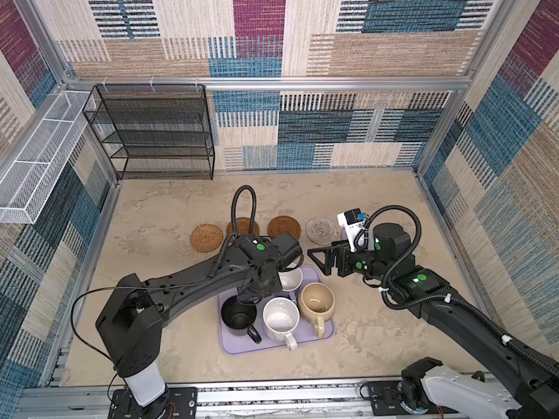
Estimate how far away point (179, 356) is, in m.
0.822
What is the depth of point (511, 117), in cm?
81.4
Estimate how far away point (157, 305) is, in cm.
45.1
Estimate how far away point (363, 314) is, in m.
0.886
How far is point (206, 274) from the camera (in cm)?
51.0
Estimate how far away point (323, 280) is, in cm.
94.0
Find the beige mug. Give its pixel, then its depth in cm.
(316, 300), 89.3 cm
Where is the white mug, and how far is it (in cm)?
(281, 315), 86.6 cm
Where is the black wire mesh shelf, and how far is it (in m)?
(144, 129), 1.111 m
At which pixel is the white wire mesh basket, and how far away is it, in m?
(27, 183), 0.738 m
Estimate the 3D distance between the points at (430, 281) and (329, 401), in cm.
40.4
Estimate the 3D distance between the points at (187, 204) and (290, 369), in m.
0.626
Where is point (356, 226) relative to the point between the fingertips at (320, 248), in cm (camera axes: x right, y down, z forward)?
6.2, -6.2, -9.2
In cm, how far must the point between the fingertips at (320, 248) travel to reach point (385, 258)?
19.4
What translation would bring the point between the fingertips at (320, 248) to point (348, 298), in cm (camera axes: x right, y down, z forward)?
10.3, 15.9, 11.0
